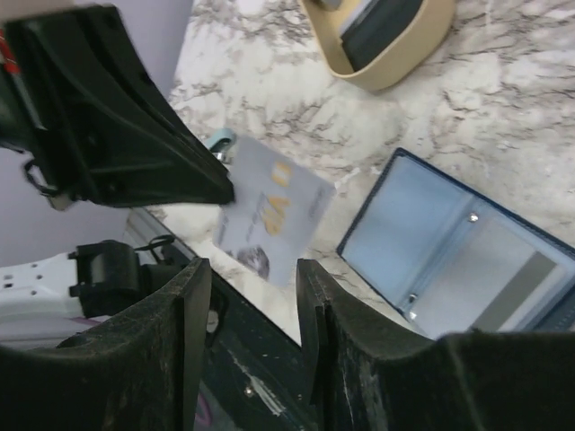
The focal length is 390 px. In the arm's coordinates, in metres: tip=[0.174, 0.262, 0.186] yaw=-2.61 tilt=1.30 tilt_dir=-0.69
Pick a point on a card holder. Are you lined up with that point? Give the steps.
Card holder: at (461, 264)
Spot straight below the gripper: (456, 286)
Gap right in the image ~ 0.005 m
Gap up in the image ~ 0.014 m
Image right, in the arm's axes = (cos(yaw), sin(yaw)) = (cos(-2.61), sin(-2.61)) = (-0.862, -0.507)
Image up, in the arm's axes = (-sin(yaw), cos(yaw)) = (0.507, -0.862)
Move = gap right * image right + gap up * image up = 0.005 * (-0.862, -0.507) + 0.014 * (0.507, -0.862) = (0.003, -0.015) m
Target = tip + move = (0.174, 0.262) + (0.003, -0.015) = (0.177, 0.247) m
Distance to move = sqrt(0.003**2 + (-0.015)**2) = 0.015 m
Lined up (within 0.02 m)? 0.015 < 0.02, so yes
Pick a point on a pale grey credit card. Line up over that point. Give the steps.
Pale grey credit card: at (270, 219)
Spot straight below the gripper: (456, 286)
Gap right in the image ~ -0.035 m
Gap up in the image ~ 0.031 m
Image right, in the arm's axes = (cos(yaw), sin(yaw)) = (cos(-2.61), sin(-2.61)) = (-0.862, -0.507)
Image up, in the arm's axes = (-sin(yaw), cos(yaw)) = (0.507, -0.862)
Move = gap right * image right + gap up * image up = -0.035 * (-0.862, -0.507) + 0.031 * (0.507, -0.862) = (0.046, -0.009) m
Target = tip + move = (0.174, 0.262) + (0.046, -0.009) = (0.220, 0.253) m
Distance to move = sqrt(0.046**2 + (-0.009)**2) = 0.047 m
Lined up before the move (within 0.02 m)? 0.047 >= 0.02, so no
